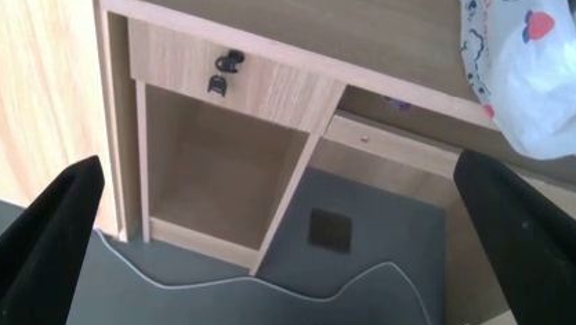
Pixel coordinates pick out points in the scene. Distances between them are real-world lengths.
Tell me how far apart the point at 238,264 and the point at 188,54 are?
25.86 inches

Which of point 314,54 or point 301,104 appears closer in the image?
point 314,54

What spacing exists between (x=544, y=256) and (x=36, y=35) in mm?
666

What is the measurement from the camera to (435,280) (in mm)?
1236

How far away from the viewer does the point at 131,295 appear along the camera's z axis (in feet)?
3.288

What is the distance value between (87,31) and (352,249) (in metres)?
0.882

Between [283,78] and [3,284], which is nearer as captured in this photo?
[3,284]

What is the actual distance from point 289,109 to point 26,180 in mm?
607

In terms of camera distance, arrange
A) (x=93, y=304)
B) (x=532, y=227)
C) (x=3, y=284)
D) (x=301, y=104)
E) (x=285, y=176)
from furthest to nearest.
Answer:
(x=93, y=304)
(x=285, y=176)
(x=301, y=104)
(x=532, y=227)
(x=3, y=284)

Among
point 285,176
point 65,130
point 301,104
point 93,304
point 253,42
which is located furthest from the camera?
point 93,304

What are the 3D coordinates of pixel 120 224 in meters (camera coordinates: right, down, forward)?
(-0.381, 0.141, 0.984)

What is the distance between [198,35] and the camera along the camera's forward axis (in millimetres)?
550

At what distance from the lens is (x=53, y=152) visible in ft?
2.608

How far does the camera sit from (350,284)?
1.166 meters

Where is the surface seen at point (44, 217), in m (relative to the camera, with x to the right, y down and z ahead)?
(-0.057, 0.013, 0.099)

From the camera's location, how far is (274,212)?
0.942 meters

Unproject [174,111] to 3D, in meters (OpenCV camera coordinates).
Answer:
(-0.230, -0.102, 0.894)

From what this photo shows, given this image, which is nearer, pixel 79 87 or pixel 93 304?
pixel 79 87

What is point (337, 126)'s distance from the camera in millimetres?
651

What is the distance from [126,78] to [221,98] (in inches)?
6.62

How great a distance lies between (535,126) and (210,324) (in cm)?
78.5

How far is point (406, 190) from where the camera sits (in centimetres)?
135.8

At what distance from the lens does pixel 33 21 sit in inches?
22.71
